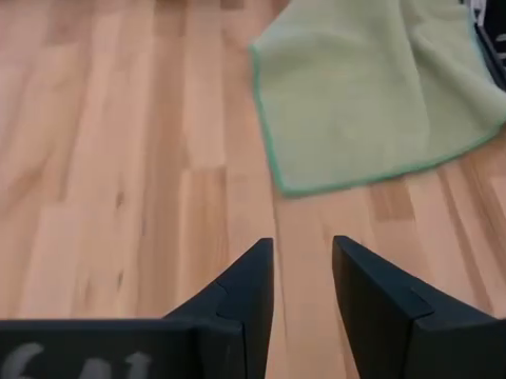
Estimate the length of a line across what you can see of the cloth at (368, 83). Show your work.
Physical span ≈ 26.6 cm
Edges: (257, 107), (481, 59)
Span in pixels = √((481 - 257)² + (107 - 59)²) = 229 px
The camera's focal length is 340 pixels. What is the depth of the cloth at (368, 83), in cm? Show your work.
Depth = focal length · physical span / span in pixels = 340 · 26.6 / 229 = 39.5 cm
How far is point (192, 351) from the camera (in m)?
0.036
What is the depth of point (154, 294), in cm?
28.7
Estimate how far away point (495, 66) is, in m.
0.401
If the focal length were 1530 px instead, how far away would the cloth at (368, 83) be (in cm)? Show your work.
Depth = focal length · physical span / span in pixels = 1530 · 26.6 / 229 = 177.7 cm
